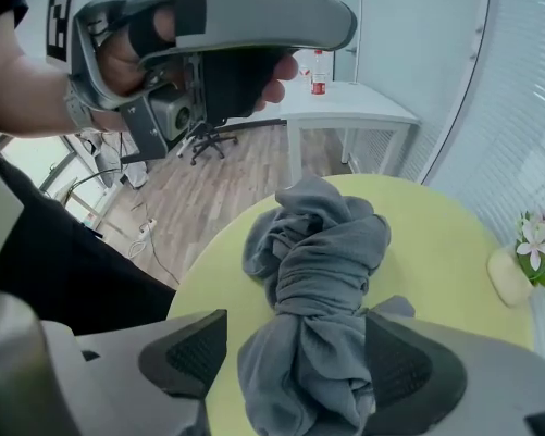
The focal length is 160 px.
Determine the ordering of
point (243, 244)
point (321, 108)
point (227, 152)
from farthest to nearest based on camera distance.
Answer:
point (227, 152), point (321, 108), point (243, 244)

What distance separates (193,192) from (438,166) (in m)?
1.807

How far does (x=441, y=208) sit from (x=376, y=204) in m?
0.171

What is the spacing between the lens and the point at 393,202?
298 millimetres

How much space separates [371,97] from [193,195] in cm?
159.7

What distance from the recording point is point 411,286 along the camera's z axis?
19.7 cm

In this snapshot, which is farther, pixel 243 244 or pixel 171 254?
pixel 171 254

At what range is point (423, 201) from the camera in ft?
0.934

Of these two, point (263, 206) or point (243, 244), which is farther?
point (263, 206)

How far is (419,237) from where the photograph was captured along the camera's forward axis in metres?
0.242

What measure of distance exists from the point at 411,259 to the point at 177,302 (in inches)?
16.35

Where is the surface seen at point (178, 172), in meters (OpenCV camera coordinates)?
(-1.123, -0.553, 1.851)

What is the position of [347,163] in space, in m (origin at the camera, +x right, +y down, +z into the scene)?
(0.758, -0.572, 1.549)

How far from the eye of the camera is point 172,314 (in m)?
0.233

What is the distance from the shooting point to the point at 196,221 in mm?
1326

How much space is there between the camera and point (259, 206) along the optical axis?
1.146ft

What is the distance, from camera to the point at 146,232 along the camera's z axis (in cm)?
131.3
